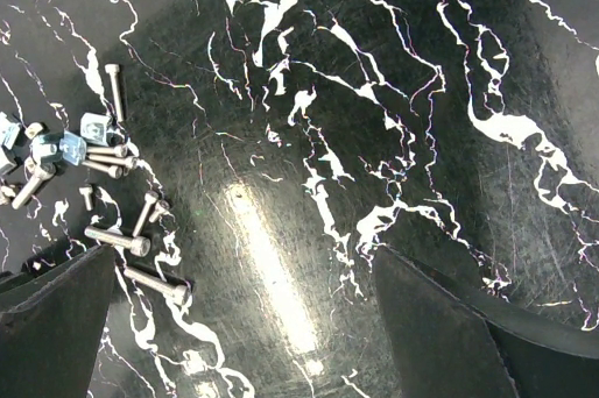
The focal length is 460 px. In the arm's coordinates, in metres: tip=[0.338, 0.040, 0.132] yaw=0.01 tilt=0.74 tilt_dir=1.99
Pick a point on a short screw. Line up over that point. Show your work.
Short screw: pixel (150, 198)
Spot straight below the gripper: (316, 192)
Offset right in the image: about -0.105 m
Offset up in the image: about -0.009 m
Image right, in the arm's axes = (cos(yaw), sin(yaw)) = (cos(0.01), sin(0.01)) = (1.000, 0.010)
Image up, in the arm's axes = (-sin(yaw), cos(yaw)) = (-0.010, 1.000)
Move = offset right * image right + offset up * image up = -0.105 * (1.000, 0.010) + (-0.009) * (-0.010, 1.000) = (-0.105, -0.010) m
Goal = tip + move = (0.338, 0.040) + (-0.105, -0.010) = (0.233, 0.030) m
Distance to move = sqrt((-0.105)^2 + (-0.010)^2) = 0.105 m
Lined up before the move (within 0.02 m)? 0.105 >= 0.02, so no
